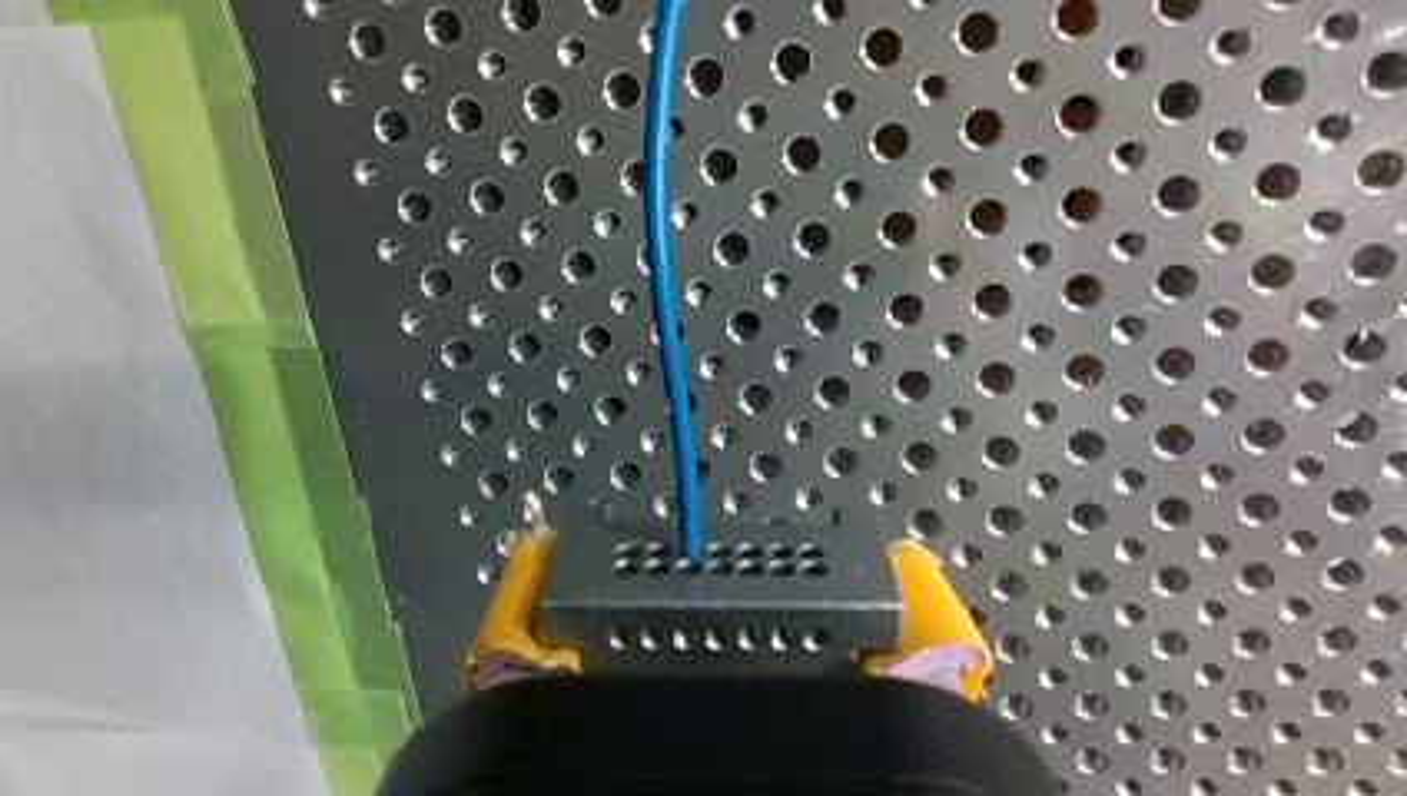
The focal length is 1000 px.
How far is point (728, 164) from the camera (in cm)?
23.8
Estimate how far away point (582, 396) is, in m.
0.27
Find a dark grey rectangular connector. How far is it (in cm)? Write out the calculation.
Location: (784, 605)
Opposite edges: (542, 596), (897, 593)
Size in pixels = sqrt((897 - 542)^2 + (596 - 593)^2) = 355 px
Physical size ≈ 3.9 cm
Distance = focal length * physical size / size in pixels = 1000 * 3.9 / 355 = 11.0 cm
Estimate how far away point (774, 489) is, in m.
0.27
